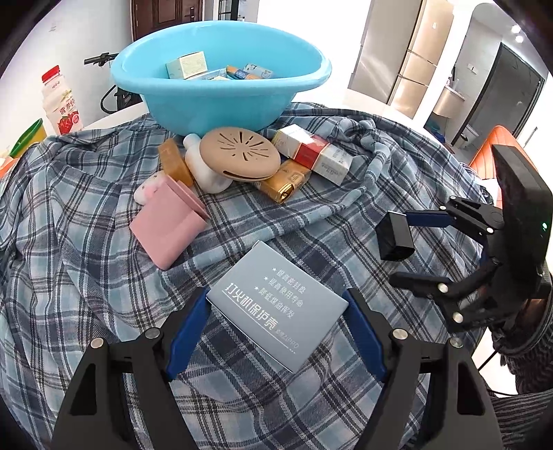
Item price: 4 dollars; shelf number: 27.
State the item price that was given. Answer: The item price given is 4 dollars.
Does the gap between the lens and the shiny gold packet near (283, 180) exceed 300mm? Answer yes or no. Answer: no
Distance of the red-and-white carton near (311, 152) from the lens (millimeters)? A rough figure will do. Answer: 209mm
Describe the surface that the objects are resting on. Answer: The objects are resting on a table covered with a rumpled dark and white plaid cloth.
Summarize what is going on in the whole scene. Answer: A gripper with blue-edged jaws is at a white box with lettering on it, on a cloth-covered table. Behind it are assorted small items, including a tan disc and a pink object, and a large light-blue tub holding more things. On the right, another black robotic gripper is near a small dark block.
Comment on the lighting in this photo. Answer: The scene is brightly lit, with some very bright, washed-out areas in the background.
